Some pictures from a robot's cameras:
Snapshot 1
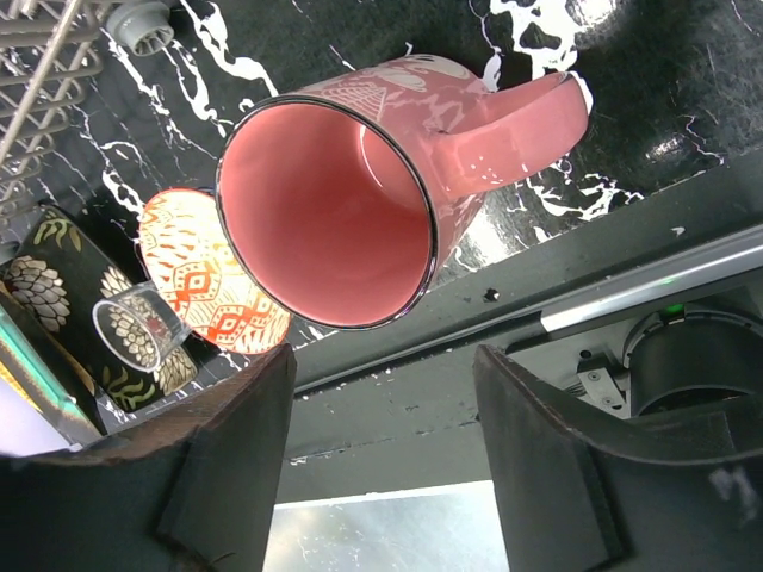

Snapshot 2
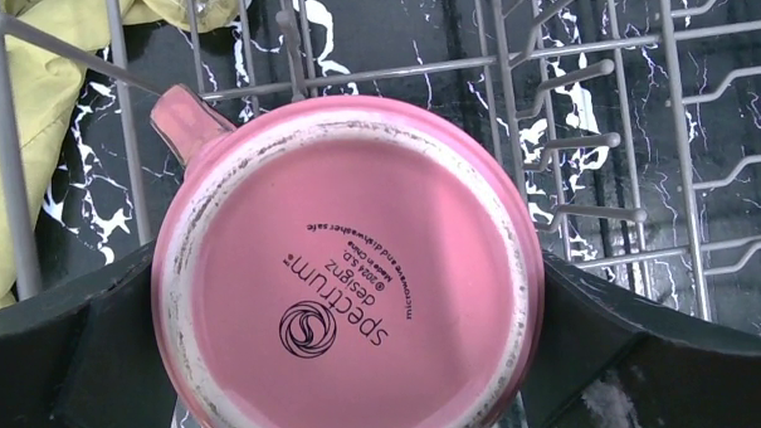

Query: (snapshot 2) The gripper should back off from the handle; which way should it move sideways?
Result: right
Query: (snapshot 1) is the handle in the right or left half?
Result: right
